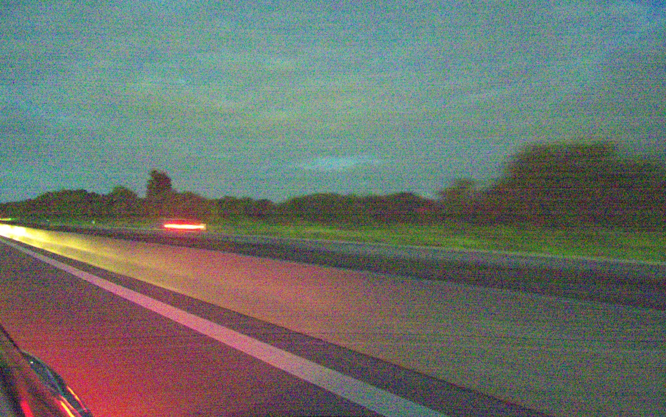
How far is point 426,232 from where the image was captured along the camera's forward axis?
28.2 metres

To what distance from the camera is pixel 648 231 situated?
19.7 metres

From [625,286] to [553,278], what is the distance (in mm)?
798

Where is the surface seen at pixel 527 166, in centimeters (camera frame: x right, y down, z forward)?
(1382, -270, 2395)

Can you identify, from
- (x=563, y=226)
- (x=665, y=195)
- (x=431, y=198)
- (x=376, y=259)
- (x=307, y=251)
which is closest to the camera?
(x=376, y=259)

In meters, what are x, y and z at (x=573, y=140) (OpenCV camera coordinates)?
(15.83, -4.20, 22.33)

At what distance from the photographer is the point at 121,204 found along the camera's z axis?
3122 inches

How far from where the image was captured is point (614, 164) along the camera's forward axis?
20975 mm

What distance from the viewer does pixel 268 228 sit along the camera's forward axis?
4149cm

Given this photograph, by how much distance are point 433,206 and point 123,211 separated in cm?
7160

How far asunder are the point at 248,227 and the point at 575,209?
3346 cm

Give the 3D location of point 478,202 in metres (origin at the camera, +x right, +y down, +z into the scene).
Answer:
(11.42, -0.35, 26.28)

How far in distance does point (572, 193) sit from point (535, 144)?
14.8 feet

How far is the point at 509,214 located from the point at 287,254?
70.2 feet

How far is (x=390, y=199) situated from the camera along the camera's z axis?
31.9 metres

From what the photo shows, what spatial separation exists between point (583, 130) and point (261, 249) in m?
23.4

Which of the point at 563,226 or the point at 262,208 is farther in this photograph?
the point at 262,208

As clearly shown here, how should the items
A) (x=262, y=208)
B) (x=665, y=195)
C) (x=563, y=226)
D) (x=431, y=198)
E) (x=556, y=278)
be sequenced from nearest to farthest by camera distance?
(x=556, y=278), (x=665, y=195), (x=563, y=226), (x=431, y=198), (x=262, y=208)

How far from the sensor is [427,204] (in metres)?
30.2

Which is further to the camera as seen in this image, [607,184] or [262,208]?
[262,208]

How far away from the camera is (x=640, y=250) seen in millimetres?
18483

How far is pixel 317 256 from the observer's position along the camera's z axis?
8.53m

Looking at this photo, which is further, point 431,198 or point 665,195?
point 431,198
